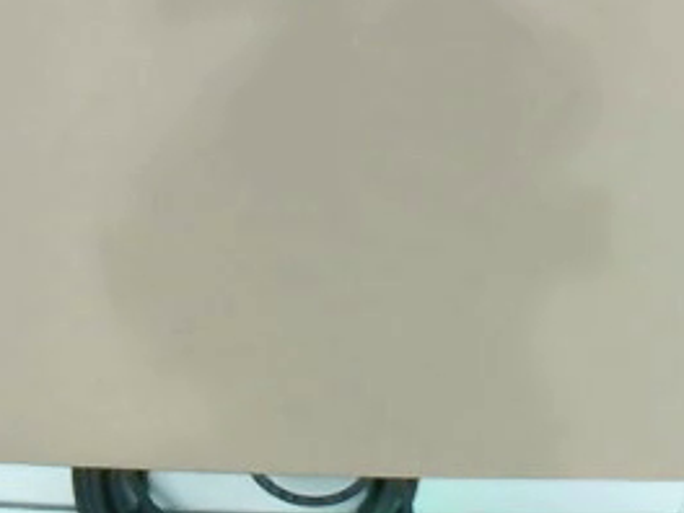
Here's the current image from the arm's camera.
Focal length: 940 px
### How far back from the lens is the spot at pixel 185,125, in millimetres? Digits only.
280

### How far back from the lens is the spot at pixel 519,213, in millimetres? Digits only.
292

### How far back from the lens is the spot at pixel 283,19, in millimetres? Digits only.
271

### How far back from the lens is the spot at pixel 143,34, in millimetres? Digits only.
270

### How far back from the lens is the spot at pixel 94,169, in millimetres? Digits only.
284

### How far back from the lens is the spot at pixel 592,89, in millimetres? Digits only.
279

